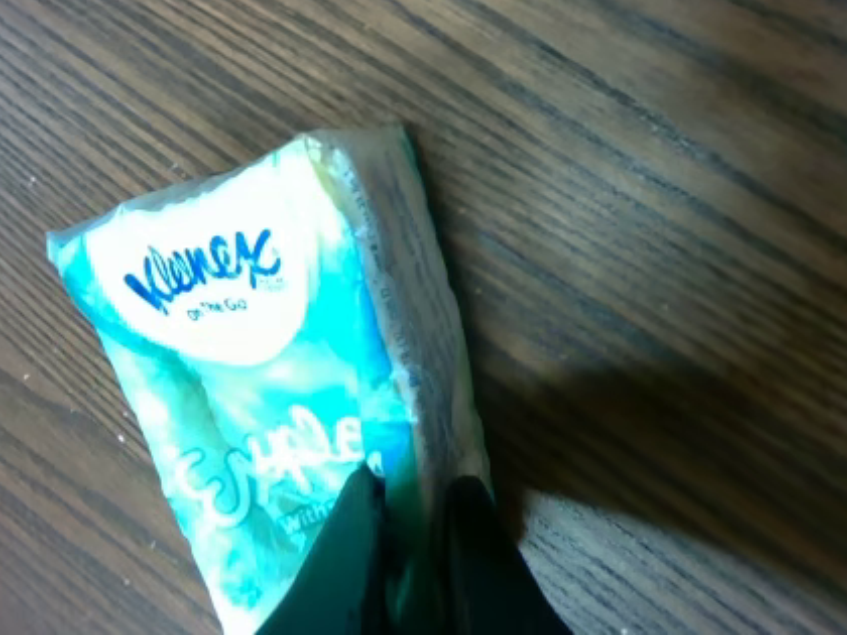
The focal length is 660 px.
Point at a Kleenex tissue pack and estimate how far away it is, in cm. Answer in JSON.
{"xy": [255, 281], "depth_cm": 8.6}
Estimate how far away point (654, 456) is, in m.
0.091
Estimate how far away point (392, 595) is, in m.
0.082
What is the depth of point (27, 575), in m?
0.180
